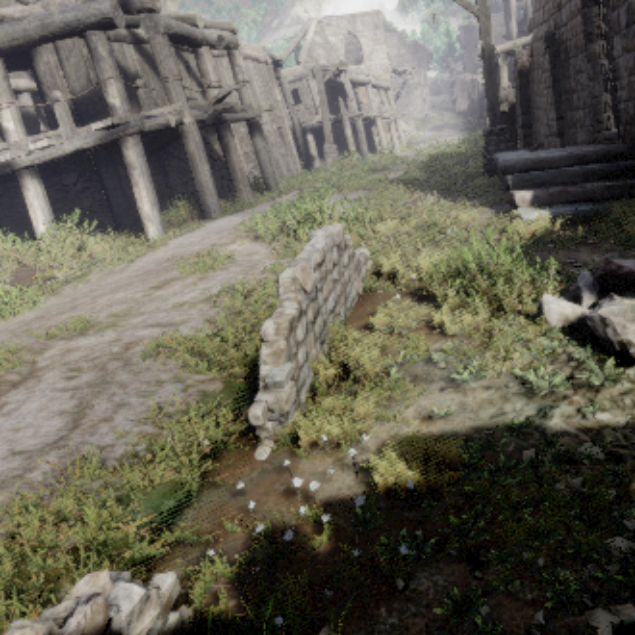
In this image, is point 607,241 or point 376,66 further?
point 376,66

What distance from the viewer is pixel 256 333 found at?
5932 mm

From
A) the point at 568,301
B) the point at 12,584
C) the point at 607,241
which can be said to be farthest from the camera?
the point at 607,241

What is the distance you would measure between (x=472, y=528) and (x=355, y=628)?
81cm

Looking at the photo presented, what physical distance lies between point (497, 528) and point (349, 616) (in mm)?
916

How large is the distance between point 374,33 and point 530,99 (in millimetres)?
35803

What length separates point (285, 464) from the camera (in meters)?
4.20

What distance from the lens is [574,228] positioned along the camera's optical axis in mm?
8497

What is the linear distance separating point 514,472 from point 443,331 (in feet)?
7.56

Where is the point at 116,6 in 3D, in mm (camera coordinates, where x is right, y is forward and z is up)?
(-3977, 12704, 6308)

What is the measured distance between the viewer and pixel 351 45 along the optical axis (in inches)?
2254

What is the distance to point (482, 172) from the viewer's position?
15.4 meters

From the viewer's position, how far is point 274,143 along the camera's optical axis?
26.8 metres

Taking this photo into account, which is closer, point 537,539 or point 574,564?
point 574,564

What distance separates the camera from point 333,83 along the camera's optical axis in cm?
3824

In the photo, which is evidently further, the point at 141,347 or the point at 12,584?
the point at 141,347

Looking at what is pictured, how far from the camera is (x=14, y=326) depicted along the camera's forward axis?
27.0ft

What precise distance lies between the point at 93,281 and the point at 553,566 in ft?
27.8

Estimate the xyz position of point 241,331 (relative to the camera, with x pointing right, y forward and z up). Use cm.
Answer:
(-72, 639, -12)

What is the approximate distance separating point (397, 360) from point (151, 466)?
2.16 metres

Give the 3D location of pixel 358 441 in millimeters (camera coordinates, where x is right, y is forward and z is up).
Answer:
(322, 4470, -869)

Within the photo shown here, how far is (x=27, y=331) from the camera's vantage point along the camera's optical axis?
7.90 metres

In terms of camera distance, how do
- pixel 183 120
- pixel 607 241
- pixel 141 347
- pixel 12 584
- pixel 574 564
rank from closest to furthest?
pixel 574 564 < pixel 12 584 < pixel 141 347 < pixel 607 241 < pixel 183 120
